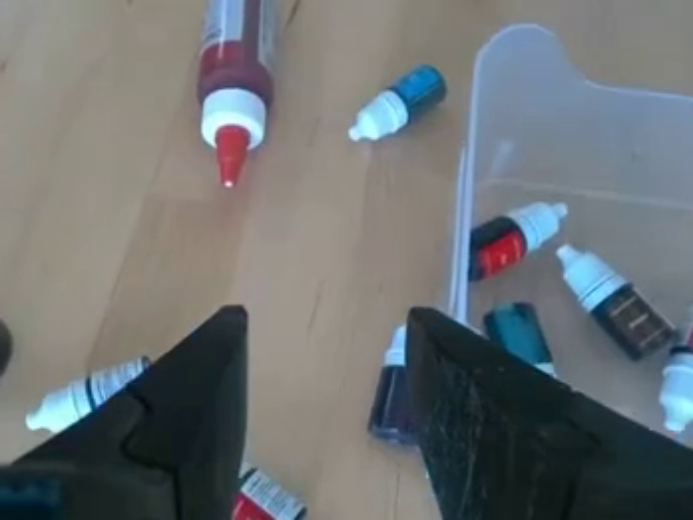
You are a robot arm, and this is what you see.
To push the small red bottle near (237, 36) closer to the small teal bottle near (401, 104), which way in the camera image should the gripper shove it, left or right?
Right.
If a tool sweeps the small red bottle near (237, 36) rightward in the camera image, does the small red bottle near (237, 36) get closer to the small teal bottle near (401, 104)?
Yes.
